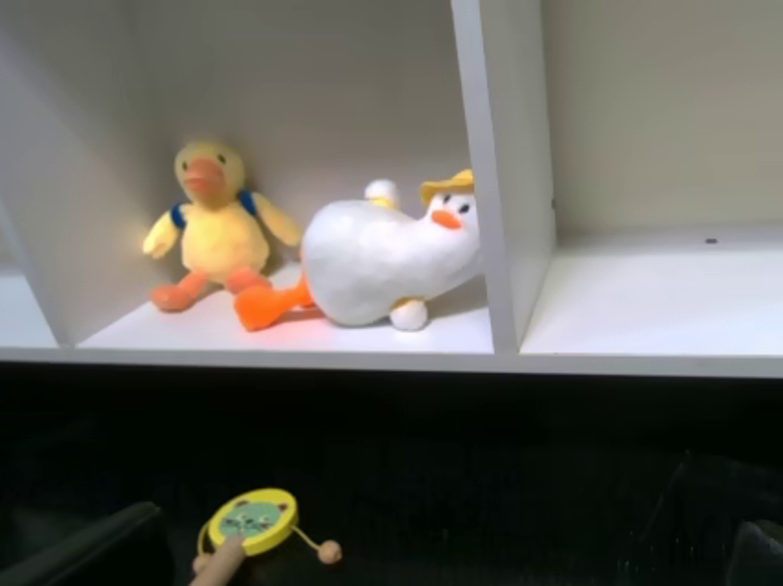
Question: What's the vertical misalignment between the gripper heading and the rattle drum at x=243, y=529, seen in the wrist cam in centimetres?
Answer: Down: 18.4 cm.

Question: how much do we shift the wrist sideways to center the fingers on the rattle drum at x=243, y=529
Report lengths in centimetres.
Answer: Left: 12.5 cm.

Question: If the end effector travels 30 cm straight along where it's pointed, does it stop short of the rattle drum at x=243, y=529? Answer yes or no.
Answer: No.

